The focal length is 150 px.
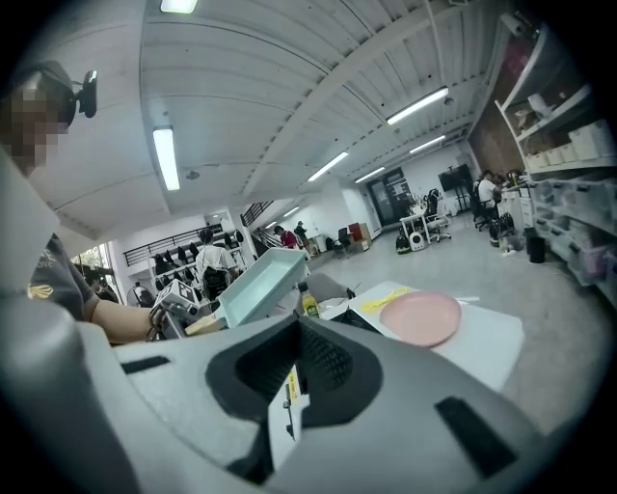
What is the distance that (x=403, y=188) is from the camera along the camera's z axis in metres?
4.426

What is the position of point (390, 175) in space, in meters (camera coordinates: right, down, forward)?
(3.116, -2.578, 4.561)

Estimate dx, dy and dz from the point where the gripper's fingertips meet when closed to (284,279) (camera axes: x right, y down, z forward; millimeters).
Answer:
(-32, 11, 166)

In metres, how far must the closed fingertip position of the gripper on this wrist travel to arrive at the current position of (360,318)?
0.342

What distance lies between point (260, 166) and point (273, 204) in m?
2.193

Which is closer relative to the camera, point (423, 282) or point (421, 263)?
point (423, 282)

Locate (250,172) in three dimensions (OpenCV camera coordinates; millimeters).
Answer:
(-1179, -1580, 2825)

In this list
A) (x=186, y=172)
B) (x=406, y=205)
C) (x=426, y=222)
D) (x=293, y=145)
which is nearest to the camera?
(x=186, y=172)

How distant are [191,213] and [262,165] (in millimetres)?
1997

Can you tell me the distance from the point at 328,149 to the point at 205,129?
2.534m

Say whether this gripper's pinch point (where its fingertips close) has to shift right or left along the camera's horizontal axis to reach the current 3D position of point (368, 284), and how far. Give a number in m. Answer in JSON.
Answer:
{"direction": "right", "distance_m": 1.105}

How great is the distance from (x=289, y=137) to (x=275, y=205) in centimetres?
295.5

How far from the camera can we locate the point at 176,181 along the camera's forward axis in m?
1.521

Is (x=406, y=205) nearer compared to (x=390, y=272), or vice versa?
(x=390, y=272)

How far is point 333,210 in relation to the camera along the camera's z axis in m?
4.671

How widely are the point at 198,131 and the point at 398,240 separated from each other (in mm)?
4108

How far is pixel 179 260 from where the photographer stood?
2258 millimetres

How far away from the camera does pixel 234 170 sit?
252.8cm

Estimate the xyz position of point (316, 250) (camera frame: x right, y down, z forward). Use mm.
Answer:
(401, 157, 5099)

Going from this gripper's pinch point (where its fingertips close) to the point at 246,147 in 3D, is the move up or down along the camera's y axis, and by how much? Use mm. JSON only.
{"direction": "up", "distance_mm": 1684}

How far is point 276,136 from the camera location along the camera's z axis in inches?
81.05

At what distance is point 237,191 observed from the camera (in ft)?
11.326

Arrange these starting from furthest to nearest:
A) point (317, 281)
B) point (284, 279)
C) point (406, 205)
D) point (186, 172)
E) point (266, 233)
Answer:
point (266, 233) → point (406, 205) → point (186, 172) → point (317, 281) → point (284, 279)

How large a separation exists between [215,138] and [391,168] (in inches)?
212.42

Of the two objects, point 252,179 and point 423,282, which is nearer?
point 423,282

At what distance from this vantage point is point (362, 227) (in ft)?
15.142

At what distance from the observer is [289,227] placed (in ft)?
18.424
